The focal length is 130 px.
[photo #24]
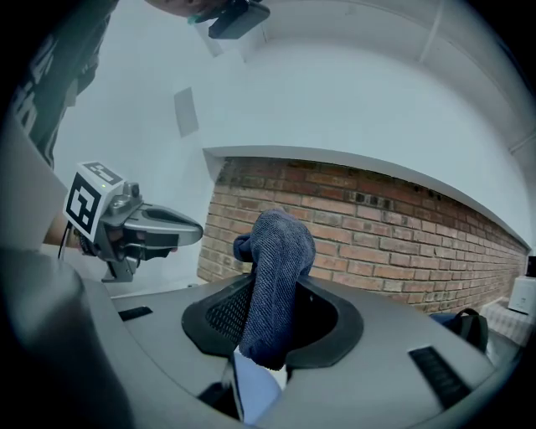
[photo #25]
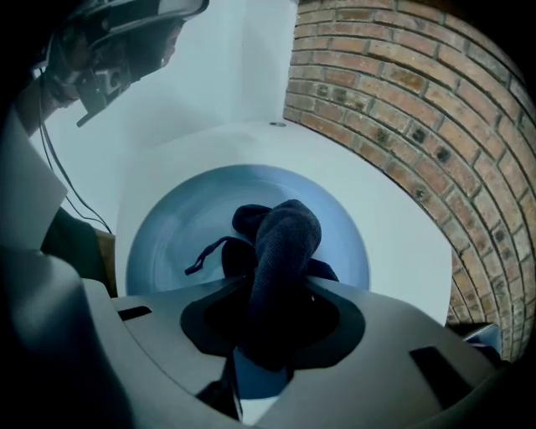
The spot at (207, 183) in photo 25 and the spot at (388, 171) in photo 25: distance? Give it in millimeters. 485 millimeters
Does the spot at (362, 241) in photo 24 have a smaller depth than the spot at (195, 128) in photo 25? nope
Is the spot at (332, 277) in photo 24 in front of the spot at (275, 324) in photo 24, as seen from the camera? nope
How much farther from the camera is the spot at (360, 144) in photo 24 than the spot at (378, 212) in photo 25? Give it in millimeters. 237 millimeters
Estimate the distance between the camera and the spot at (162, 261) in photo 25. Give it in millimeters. 118 millimeters
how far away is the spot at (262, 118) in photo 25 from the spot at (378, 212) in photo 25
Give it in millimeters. 564 millimeters
